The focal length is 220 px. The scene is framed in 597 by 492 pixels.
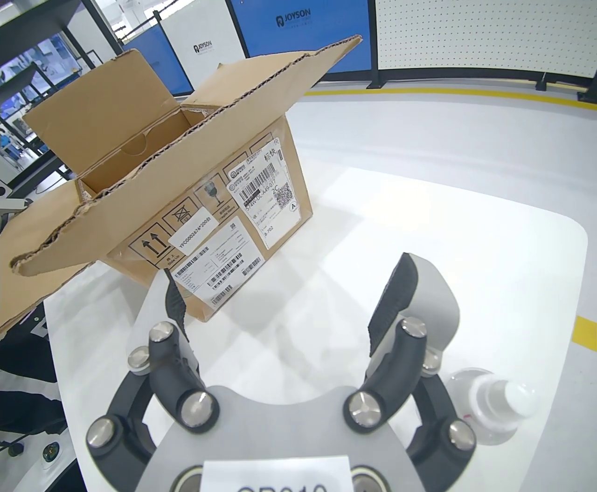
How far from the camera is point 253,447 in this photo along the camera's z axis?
0.169 feet

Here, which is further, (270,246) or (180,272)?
(270,246)

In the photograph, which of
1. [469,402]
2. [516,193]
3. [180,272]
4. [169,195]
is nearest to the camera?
[469,402]

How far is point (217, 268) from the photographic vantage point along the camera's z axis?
0.273 metres

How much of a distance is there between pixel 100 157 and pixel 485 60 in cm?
230.9

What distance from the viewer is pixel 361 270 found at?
282 millimetres

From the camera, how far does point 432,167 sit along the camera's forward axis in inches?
46.85

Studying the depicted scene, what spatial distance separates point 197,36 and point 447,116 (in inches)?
109.67

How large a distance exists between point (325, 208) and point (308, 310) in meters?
0.169

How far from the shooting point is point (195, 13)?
7.202 feet

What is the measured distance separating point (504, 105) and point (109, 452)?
2.118 metres

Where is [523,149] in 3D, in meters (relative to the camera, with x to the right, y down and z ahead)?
(1.207, -0.492, 1.076)

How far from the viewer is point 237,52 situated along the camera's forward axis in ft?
7.506

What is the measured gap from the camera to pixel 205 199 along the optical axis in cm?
22.3

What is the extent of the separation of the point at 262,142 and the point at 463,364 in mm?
290

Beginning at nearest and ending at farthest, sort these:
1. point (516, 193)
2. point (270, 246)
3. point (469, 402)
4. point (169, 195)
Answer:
point (469, 402), point (169, 195), point (270, 246), point (516, 193)

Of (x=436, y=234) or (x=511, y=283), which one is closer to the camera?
(x=511, y=283)

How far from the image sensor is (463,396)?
0.114 metres

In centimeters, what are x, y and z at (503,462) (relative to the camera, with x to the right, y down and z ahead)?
(16.5, 17.1, 15.2)

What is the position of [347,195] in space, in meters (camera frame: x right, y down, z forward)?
(0.089, -0.077, 0.369)

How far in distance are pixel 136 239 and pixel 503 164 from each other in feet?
5.023

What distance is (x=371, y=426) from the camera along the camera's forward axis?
2.13 inches

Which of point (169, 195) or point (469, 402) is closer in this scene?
point (469, 402)
